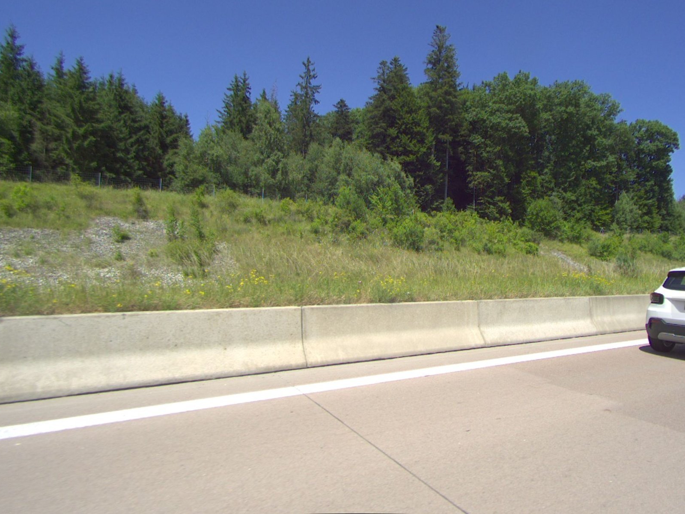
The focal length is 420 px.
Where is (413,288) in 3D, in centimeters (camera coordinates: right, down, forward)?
(127, 54, 743)

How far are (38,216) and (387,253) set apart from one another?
2666 centimetres

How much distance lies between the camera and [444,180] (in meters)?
73.5

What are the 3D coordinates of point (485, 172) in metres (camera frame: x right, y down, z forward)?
(23.84, -13.43, 69.08)

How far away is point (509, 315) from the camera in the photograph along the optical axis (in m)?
8.15

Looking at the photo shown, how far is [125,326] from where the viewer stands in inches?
199

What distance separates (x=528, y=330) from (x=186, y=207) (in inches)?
1161

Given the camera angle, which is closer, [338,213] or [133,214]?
[133,214]

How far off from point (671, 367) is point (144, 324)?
723 cm

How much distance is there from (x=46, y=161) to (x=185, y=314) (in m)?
44.4

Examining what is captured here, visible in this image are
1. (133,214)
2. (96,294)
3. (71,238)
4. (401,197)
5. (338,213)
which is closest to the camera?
(96,294)

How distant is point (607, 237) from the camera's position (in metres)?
62.5

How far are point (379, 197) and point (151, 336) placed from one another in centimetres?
4225

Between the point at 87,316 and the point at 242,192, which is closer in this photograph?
the point at 87,316

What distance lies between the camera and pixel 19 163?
38.9 m

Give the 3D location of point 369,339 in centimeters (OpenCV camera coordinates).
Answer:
(43, 125, 658)

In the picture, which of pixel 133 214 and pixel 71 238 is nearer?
pixel 71 238

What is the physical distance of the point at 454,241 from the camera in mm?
45656

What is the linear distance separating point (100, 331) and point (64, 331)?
34 centimetres

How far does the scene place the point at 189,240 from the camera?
30430 mm

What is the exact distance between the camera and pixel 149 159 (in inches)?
2420

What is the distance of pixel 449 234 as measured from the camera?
4800 cm

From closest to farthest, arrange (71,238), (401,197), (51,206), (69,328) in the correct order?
(69,328)
(71,238)
(51,206)
(401,197)
